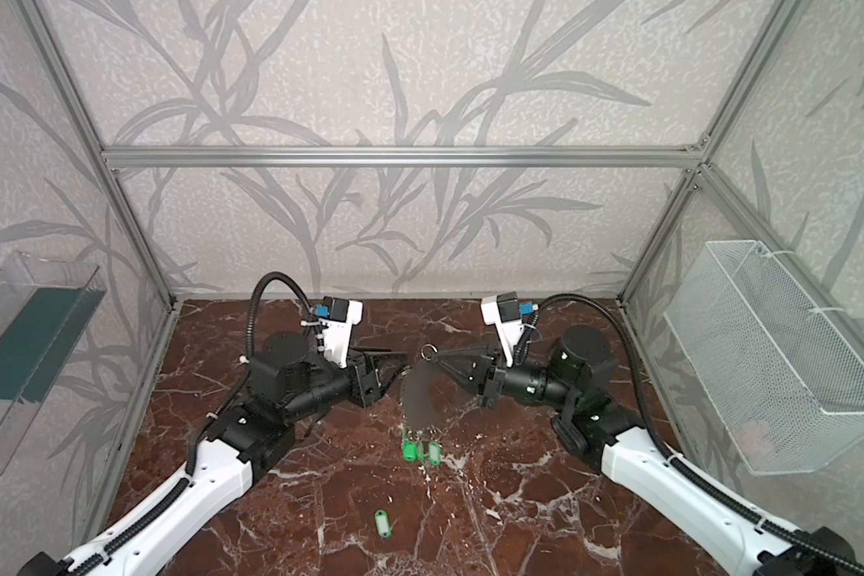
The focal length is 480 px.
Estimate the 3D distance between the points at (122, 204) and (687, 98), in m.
1.144
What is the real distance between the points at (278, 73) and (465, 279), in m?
0.647
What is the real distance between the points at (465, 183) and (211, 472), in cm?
81.0
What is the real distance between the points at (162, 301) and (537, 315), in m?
0.986
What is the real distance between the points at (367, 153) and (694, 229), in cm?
71.8
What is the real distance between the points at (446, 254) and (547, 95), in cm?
41.1
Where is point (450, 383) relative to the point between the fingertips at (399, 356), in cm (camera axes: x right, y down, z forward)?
7.1, 3.7, -3.0
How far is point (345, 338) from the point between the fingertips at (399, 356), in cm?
10.8
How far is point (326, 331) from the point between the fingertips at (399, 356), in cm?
12.8
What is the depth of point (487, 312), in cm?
62.8
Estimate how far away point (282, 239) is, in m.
1.152
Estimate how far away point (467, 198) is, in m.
1.074
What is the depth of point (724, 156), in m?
0.946
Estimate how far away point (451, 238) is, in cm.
116.2
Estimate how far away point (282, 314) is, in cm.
121.1
